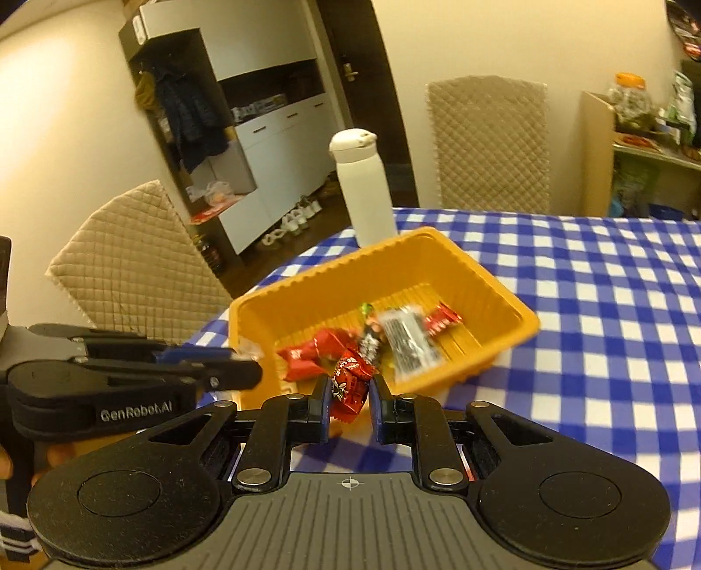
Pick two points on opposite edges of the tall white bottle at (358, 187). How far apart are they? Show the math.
True size ≈ 6.8 cm
Edges: (342, 192), (386, 179)
Apparent size = √((386 − 342)² + (192 − 179)²) = 46 px
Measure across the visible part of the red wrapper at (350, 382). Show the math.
True size ≈ 3.0 cm
Edges: (339, 419), (359, 356)
Apparent size = √((359 − 339)² + (419 − 356)²) = 66 px
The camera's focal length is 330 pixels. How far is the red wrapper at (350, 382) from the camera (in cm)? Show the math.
Distance from the camera = focal length × true size ÷ apparent size = 330 × 3.0 ÷ 66 = 15.0 cm
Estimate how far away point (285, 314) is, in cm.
39.8
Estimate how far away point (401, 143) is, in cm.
279.0
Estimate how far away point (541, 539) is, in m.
0.04
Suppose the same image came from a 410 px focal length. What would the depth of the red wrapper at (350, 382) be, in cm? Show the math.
Distance from the camera = focal length × true size ÷ apparent size = 410 × 3.0 ÷ 66 = 18.6 cm
